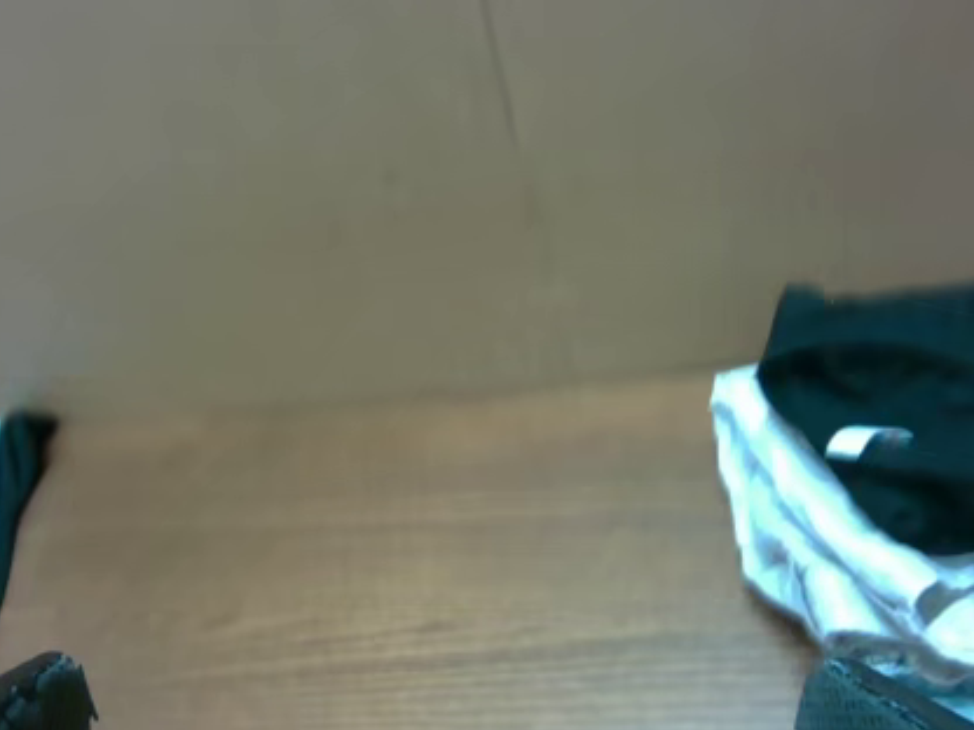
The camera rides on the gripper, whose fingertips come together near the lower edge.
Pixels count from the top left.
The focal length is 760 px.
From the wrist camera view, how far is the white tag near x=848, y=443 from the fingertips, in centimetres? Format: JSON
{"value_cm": 37.5}

